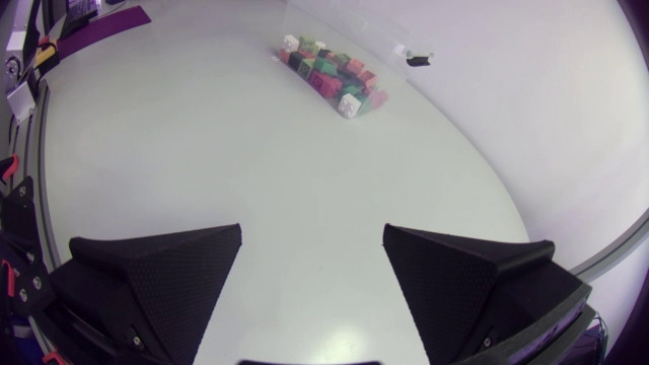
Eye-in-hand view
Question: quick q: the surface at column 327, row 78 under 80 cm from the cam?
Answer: Yes

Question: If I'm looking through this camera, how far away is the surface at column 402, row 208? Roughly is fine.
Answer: Approx. 34 cm

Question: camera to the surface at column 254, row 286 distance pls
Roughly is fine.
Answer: Approx. 21 cm

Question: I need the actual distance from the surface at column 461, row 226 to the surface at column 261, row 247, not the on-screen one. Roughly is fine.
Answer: Approx. 36 cm

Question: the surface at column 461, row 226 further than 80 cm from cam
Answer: No

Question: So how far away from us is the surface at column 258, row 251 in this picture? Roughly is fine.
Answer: Approx. 23 cm

